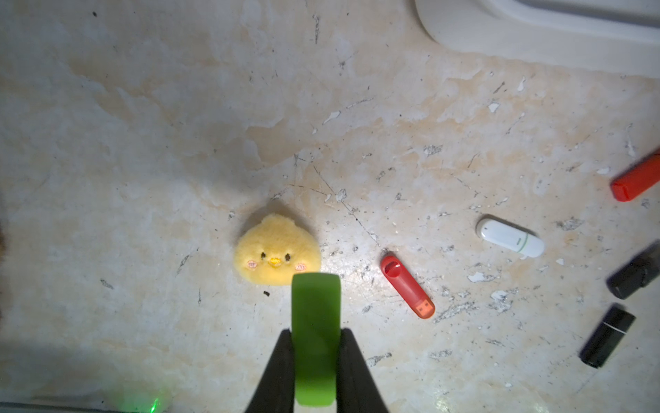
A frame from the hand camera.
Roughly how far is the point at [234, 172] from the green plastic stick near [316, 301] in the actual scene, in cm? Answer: 12.7 cm.
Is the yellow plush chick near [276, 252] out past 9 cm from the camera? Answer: Yes.
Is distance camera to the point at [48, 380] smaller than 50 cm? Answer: Yes.
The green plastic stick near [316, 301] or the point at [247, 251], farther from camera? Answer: The point at [247, 251].
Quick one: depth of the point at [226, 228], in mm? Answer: 181 mm.
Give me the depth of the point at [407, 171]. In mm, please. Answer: 184 mm.
